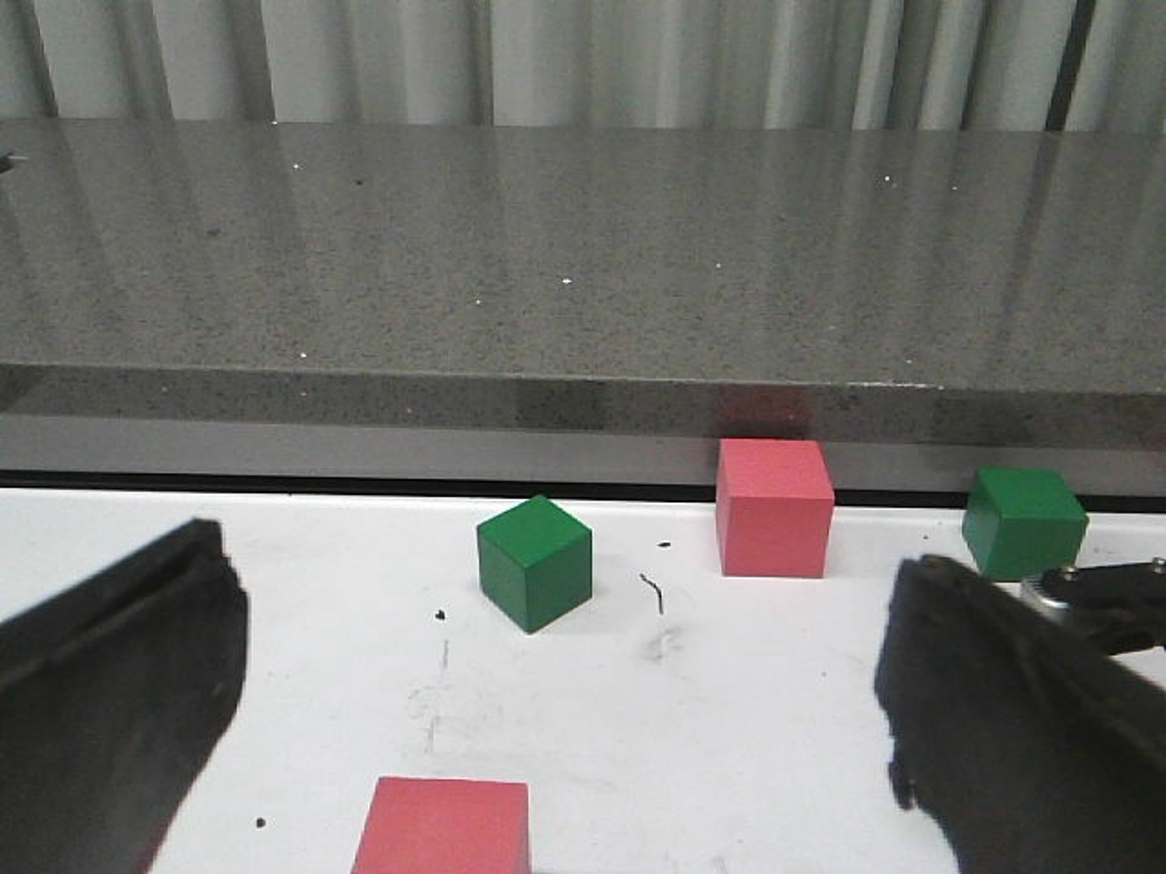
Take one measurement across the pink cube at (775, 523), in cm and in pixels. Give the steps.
True span ~ 8.2 cm
Endpoints: (775, 439), (775, 576)
Apparent span = 576 - 439 = 137 px
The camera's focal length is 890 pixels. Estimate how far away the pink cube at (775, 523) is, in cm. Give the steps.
Distance from the camera = focal length * true span / apparent span = 890 * 8.2 / 137 = 53.3 cm
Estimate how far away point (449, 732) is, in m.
0.441
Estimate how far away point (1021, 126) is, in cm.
107.5
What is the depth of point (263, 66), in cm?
113.8
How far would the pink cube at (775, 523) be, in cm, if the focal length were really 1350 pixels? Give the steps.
Distance from the camera = focal length * true span / apparent span = 1350 * 8.2 / 137 = 80.8 cm
